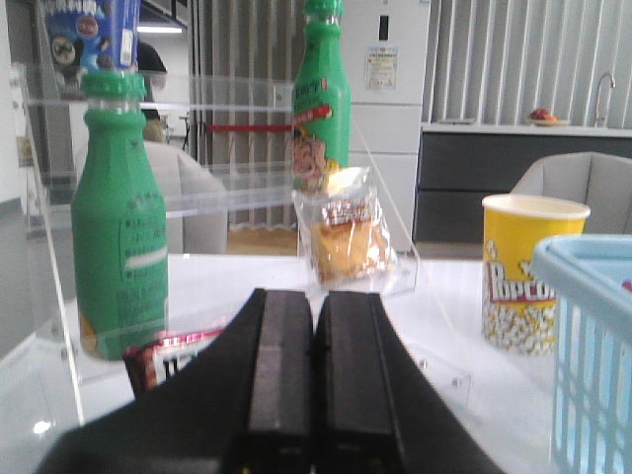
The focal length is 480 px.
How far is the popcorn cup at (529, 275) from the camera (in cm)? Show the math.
Physical span ≈ 20.3 cm
Endpoints: (523, 354), (536, 196)
Span in the image = √((536 - 523)² + (354 - 196)²) = 159 px
Depth = focal length · physical span / span in the image = 480 · 20.3 / 159 = 61.3 cm
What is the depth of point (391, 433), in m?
0.069
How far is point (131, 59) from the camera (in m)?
0.476
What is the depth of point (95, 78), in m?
0.329
